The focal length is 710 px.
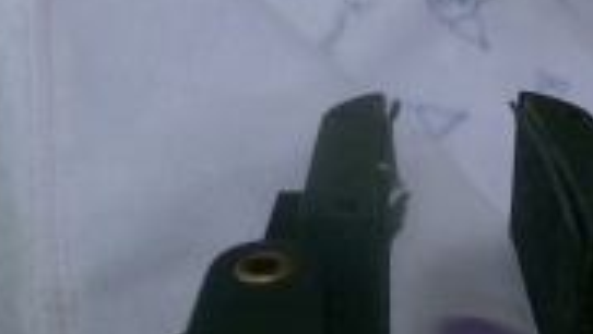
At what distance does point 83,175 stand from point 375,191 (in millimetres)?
91

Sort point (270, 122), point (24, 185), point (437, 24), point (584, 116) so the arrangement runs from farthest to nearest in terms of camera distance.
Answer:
1. point (437, 24)
2. point (270, 122)
3. point (24, 185)
4. point (584, 116)

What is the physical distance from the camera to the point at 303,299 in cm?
6.7

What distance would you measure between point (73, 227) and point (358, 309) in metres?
0.08

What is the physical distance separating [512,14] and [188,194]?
0.381 feet

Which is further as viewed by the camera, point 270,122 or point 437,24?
point 437,24

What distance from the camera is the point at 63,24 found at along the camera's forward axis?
17.6cm

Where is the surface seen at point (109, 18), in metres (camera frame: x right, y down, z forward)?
(-0.045, -0.037, 0.180)

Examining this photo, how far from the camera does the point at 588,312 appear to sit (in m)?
0.08

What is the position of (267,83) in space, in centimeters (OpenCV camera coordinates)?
(-0.7, -2.1, 18.0)

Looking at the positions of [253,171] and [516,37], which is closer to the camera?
[253,171]

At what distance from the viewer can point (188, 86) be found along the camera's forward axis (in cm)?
17.5

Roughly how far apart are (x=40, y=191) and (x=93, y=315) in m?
0.03

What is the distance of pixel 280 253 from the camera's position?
73 millimetres

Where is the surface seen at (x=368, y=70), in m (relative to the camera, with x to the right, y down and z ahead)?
(0.020, -0.027, 0.193)

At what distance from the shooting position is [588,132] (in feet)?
0.30

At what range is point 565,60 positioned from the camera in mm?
203

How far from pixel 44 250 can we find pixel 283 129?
0.06 m

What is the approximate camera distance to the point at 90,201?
149 mm

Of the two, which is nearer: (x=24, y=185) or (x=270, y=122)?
(x=24, y=185)

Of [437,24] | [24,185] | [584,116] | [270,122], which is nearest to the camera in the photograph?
[584,116]

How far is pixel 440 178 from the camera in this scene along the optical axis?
0.18 metres

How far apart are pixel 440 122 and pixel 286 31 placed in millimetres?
48
